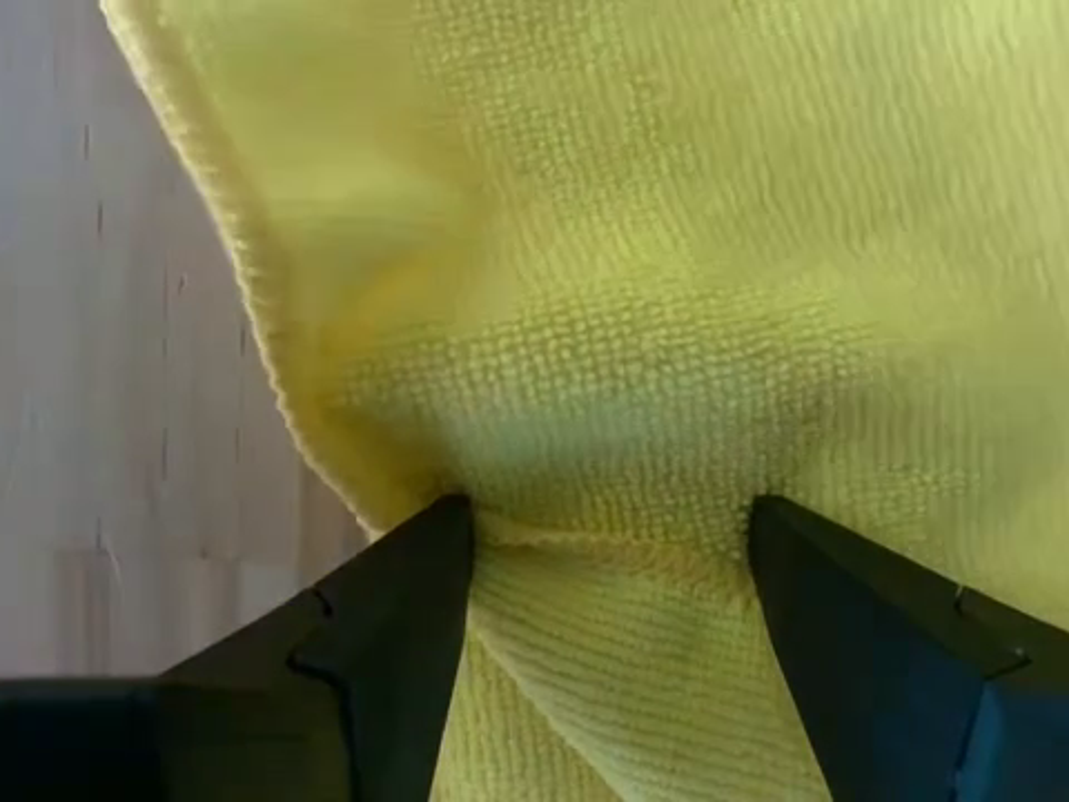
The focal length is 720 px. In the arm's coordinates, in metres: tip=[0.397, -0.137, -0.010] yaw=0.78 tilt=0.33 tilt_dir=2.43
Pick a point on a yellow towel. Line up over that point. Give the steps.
Yellow towel: pixel (606, 524)
Going straight down, the gripper lands at: (624, 533)
Offset right in the image ≈ -0.003 m
Offset up in the image ≈ 0.001 m
Image right, in the arm's axes = (cos(yaw), sin(yaw)) = (cos(0.78), sin(0.78)) = (0.711, 0.703)
Image up, in the arm's axes = (-sin(yaw), cos(yaw)) = (-0.703, 0.711)
Move = offset right × image right + offset up × image up = -0.003 × (0.711, 0.703) + 0.001 × (-0.703, 0.711) = (-0.003, -0.001) m
New position = tip + move = (0.397, -0.137) + (-0.003, -0.001) = (0.394, -0.138) m
Distance to move = √((-0.003)² + (-0.001)²) = 0.003 m
Lined up before the move (within 0.02 m)? 0.003 < 0.02, so yes
